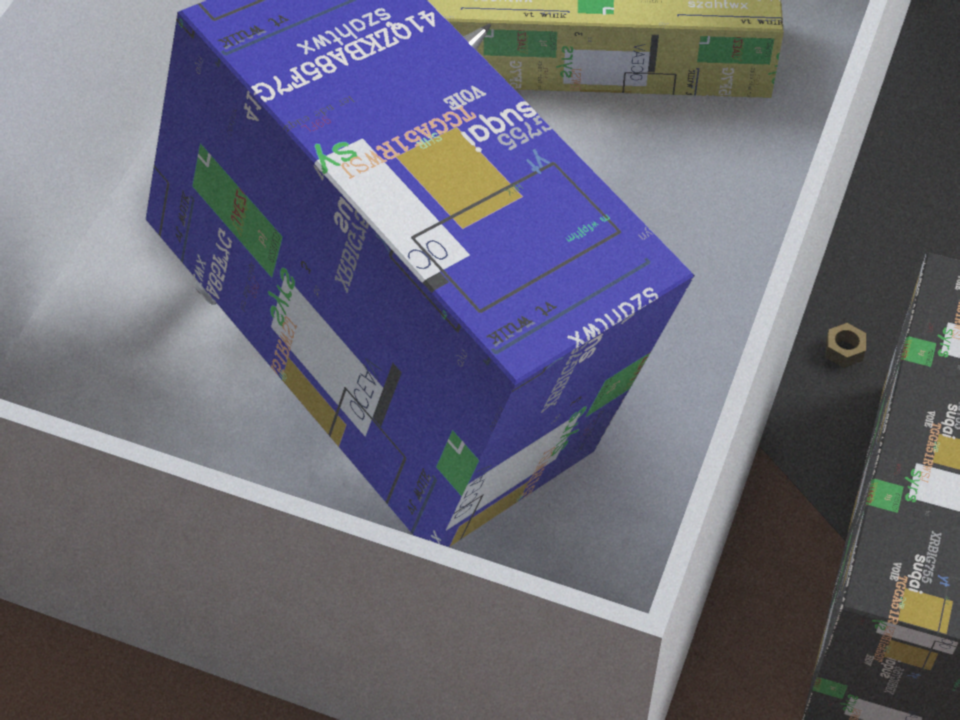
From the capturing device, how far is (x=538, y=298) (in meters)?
0.457

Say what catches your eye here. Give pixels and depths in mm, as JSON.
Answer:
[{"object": "box", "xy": [405, 247], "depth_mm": 456}]

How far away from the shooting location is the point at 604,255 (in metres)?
0.471

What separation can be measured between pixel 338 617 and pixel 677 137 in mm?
273

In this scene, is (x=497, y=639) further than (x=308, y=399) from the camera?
No

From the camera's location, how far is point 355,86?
483mm

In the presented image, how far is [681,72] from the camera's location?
0.681 meters

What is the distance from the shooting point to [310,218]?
479mm

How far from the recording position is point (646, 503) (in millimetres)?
584

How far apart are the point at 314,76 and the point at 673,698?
0.719ft

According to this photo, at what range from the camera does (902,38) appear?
714 millimetres

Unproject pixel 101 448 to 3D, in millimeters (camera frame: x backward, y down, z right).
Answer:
(-458, 23, -98)

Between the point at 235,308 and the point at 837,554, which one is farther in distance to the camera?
the point at 837,554

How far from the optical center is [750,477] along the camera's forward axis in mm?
594

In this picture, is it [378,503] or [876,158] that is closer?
[378,503]

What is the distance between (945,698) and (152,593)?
23.0cm

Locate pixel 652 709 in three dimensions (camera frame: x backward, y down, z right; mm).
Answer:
(-472, 93, 46)

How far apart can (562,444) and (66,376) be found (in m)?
0.195
